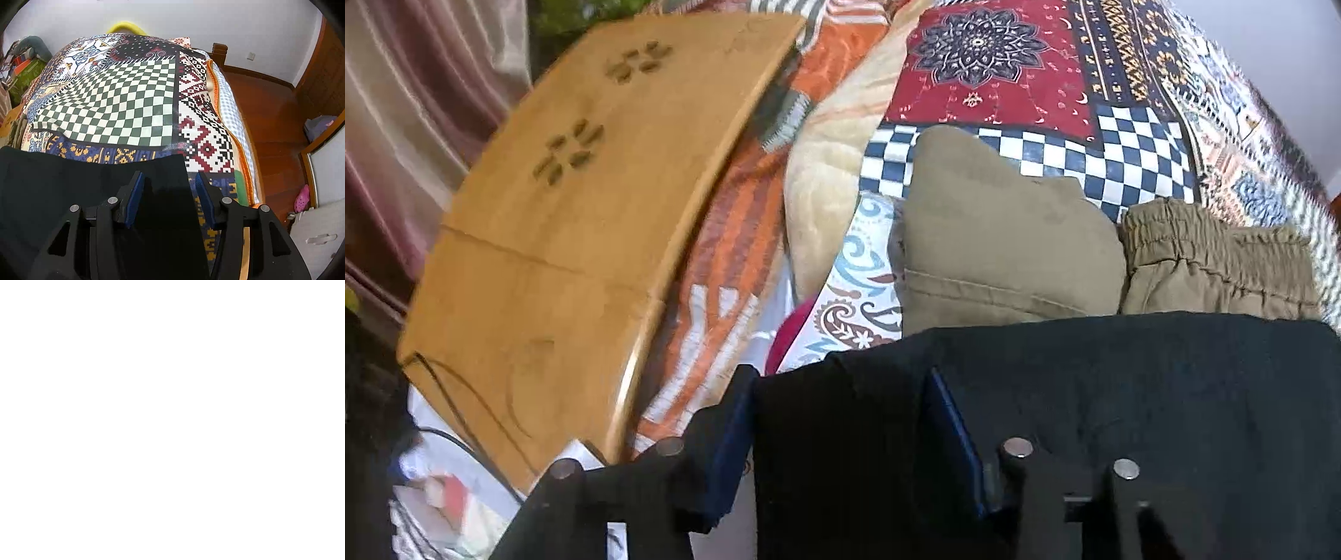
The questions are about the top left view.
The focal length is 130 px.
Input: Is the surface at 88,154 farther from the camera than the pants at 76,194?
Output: yep
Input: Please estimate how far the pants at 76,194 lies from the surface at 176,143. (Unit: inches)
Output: 6 in
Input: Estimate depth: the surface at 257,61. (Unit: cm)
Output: 102 cm
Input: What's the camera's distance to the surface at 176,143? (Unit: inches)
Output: 7 in
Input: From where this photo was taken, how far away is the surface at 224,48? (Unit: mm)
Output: 473 mm
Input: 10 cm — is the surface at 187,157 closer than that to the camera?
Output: nope
